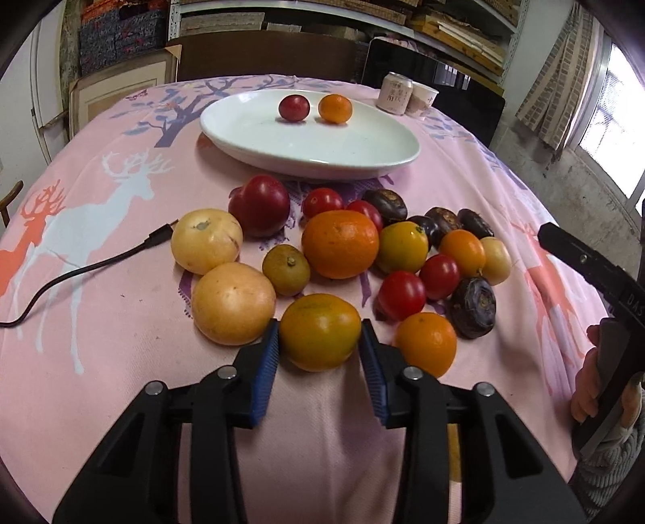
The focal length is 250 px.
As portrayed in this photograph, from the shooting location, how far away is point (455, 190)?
273 mm

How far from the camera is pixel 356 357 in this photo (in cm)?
12.8

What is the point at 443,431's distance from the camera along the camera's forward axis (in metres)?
0.049

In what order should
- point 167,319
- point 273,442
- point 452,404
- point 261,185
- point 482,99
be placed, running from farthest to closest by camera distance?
point 482,99 > point 261,185 > point 167,319 > point 273,442 > point 452,404

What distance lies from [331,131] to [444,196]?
0.164 meters

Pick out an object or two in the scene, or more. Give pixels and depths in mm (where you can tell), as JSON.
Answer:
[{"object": "small orange", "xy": [334, 109], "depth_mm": 278}, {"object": "black cable", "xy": [81, 270]}, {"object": "greenish-orange mandarin", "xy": [320, 343], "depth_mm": 101}, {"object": "white oval plate", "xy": [249, 133], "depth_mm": 251}, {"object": "red plum", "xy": [294, 107], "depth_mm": 264}]

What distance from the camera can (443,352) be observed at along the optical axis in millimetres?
106

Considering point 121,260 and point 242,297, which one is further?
point 121,260

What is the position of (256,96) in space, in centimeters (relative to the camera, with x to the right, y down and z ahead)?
(-9.0, -24.5, 29.1)

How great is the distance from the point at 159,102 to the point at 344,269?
483 mm

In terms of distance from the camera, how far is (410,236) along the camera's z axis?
14.8cm

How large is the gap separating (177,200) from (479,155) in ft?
1.609

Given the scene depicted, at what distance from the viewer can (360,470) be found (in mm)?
89

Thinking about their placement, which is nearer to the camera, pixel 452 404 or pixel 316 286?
pixel 452 404

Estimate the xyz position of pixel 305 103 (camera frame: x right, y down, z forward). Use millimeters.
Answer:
(-16, -206, 268)

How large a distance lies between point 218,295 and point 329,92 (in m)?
0.520

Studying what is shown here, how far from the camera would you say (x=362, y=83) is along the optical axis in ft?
3.097

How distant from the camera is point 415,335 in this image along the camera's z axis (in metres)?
0.111
